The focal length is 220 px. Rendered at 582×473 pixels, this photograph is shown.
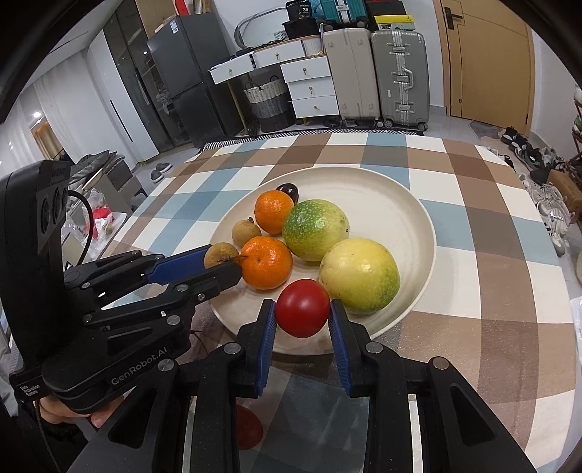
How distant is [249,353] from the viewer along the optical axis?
7.8 cm

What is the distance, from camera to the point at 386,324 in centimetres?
14.0

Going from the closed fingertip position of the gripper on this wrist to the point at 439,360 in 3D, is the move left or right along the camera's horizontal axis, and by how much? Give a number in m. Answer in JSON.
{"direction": "right", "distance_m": 0.051}

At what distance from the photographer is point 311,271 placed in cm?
21.3

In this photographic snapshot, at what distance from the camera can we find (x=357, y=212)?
24.4 cm

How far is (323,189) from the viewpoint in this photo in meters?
0.279

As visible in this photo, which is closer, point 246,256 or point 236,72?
point 246,256

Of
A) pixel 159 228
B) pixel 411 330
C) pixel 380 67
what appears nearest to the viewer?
pixel 411 330

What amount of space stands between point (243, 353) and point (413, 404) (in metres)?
0.137

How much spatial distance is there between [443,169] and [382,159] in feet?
0.337

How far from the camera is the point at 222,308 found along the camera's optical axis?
0.616 feet

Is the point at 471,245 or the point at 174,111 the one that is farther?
the point at 174,111

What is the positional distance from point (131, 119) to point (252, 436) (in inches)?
161.06

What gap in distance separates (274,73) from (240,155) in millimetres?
1970

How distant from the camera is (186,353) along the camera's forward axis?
190 millimetres

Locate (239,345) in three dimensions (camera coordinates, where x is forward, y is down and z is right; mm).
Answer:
(79, 36, -24)

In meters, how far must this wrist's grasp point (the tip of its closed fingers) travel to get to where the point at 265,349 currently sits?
0.047

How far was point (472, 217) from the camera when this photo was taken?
21.1cm

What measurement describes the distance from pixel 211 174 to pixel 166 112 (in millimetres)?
2933

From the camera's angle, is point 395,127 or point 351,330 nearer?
point 351,330

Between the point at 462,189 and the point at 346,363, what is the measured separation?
296mm

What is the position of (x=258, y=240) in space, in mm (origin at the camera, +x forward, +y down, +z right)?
(195, -10, -38)

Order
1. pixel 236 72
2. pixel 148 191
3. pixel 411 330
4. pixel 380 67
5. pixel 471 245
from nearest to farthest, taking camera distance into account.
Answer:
1. pixel 411 330
2. pixel 471 245
3. pixel 380 67
4. pixel 236 72
5. pixel 148 191

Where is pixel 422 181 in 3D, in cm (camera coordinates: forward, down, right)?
(27.0, -9.9, 17.0)

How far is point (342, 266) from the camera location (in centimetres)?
14.5

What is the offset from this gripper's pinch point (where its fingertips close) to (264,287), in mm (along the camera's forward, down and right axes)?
(65, -5, -34)

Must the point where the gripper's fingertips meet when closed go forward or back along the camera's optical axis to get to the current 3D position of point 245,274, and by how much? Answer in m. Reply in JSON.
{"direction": "forward", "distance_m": 0.062}
